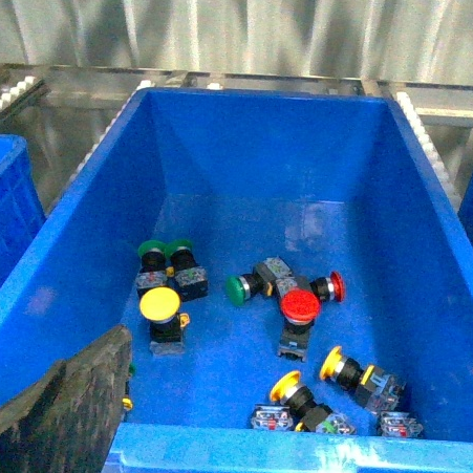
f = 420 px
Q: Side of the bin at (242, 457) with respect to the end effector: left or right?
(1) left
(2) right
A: (1) left
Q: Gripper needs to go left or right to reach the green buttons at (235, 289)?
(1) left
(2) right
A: (1) left
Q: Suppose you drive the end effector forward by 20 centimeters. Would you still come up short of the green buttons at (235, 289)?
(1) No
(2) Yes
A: (2) Yes
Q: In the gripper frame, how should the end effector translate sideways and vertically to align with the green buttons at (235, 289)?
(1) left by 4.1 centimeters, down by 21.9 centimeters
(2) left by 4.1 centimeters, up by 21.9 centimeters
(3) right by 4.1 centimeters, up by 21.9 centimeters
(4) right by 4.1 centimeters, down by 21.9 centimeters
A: (1) left by 4.1 centimeters, down by 21.9 centimeters
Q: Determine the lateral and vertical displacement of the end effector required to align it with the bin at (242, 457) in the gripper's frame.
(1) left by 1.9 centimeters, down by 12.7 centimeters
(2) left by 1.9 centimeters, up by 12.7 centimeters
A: (1) left by 1.9 centimeters, down by 12.7 centimeters
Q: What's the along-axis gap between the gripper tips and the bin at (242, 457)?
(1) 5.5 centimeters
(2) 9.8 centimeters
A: (1) 5.5 centimeters
